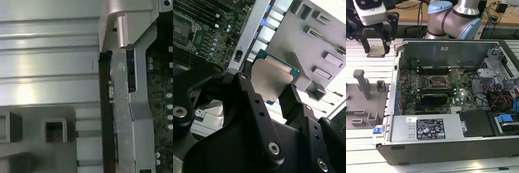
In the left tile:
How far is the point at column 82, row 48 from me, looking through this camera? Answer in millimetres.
Its depth is about 416 mm.

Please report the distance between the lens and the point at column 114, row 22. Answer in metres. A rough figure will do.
0.27 m.

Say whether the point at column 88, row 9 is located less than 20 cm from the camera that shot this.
No.

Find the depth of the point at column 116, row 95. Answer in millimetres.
That's 336 mm.

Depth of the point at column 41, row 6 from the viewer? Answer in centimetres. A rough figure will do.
43 cm or so.

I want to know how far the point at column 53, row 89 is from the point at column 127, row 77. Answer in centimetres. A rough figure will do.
approx 17 cm

